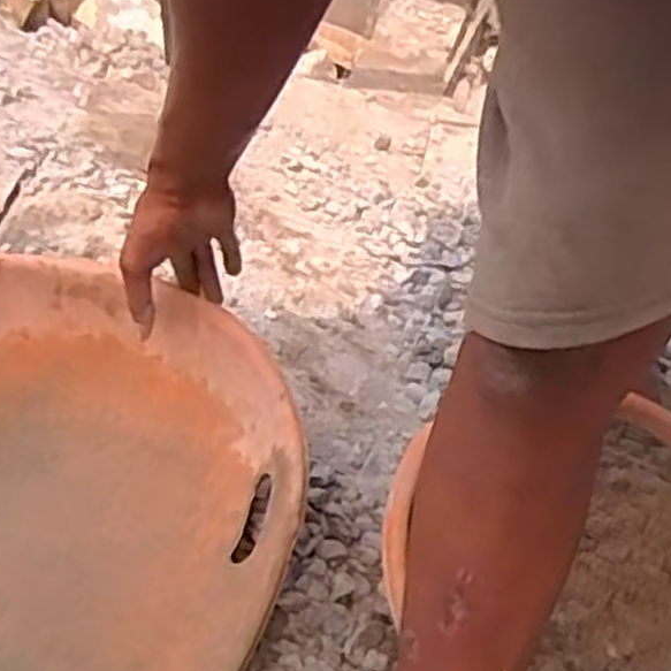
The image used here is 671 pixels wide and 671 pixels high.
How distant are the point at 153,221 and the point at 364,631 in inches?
15.62

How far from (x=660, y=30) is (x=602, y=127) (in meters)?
0.042

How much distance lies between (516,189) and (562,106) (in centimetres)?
3.7

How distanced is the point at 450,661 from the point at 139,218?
15.55 inches

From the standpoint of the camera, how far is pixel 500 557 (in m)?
0.437

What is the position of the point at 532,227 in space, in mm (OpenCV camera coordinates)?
(83, -44, 390)

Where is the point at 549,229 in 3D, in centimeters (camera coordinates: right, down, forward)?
(8.9, -4.2, 38.4)

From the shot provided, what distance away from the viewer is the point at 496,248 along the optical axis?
15.99 inches

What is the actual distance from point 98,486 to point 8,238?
409mm

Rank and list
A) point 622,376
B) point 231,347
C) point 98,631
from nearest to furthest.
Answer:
point 622,376, point 98,631, point 231,347

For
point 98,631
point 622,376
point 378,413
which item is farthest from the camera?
point 378,413

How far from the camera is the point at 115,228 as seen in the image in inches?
42.11

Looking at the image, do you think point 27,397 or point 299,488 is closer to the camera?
point 299,488

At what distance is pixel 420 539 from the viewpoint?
1.528 ft

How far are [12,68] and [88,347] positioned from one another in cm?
75.4

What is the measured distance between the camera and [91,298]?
82.3cm

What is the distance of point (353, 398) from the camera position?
1.006 meters

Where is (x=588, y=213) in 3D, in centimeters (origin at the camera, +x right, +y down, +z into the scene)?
(10.3, -4.8, 37.7)

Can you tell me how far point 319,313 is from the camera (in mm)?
1112

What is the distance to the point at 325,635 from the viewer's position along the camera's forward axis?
30.05 inches

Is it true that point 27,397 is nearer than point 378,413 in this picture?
Yes

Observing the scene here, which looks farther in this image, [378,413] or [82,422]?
[378,413]

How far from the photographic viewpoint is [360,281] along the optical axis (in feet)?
3.898
